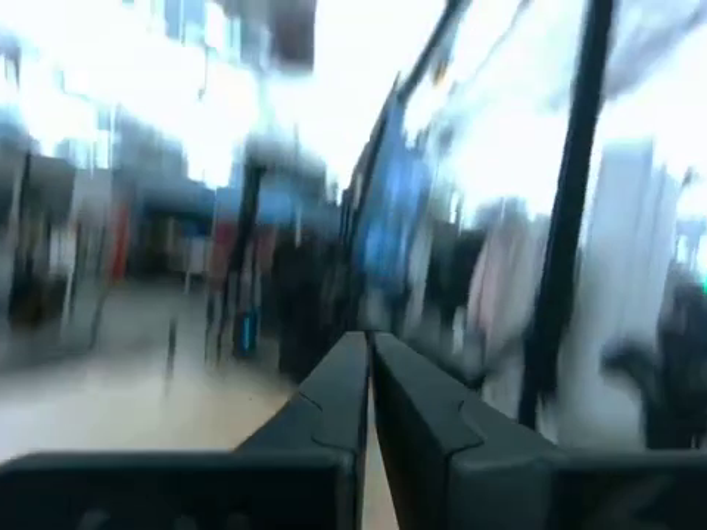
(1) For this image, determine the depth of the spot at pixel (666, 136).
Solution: I'd say 284.6 cm.
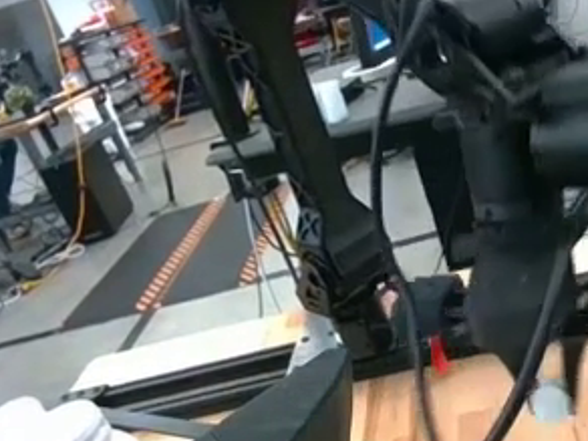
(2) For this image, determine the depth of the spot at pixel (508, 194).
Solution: I'd say 34.7 cm.
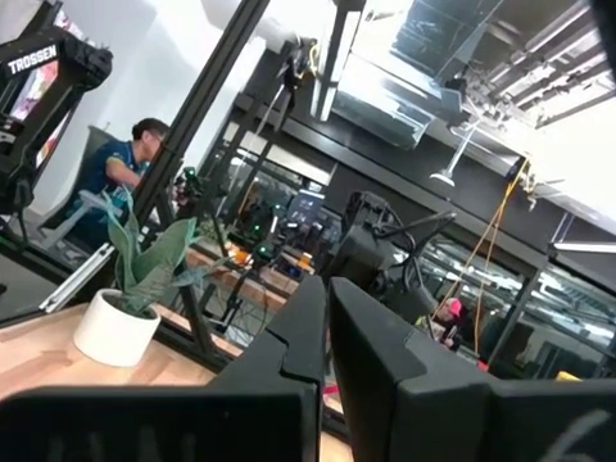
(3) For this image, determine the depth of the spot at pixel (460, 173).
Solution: I'd say 420.1 cm.
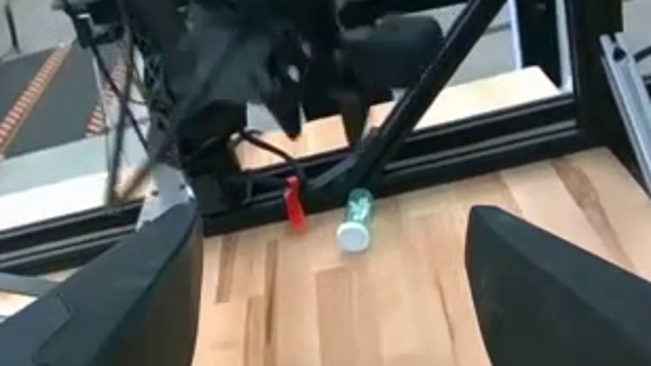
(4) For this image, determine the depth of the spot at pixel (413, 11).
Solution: I'd say 93.5 cm.
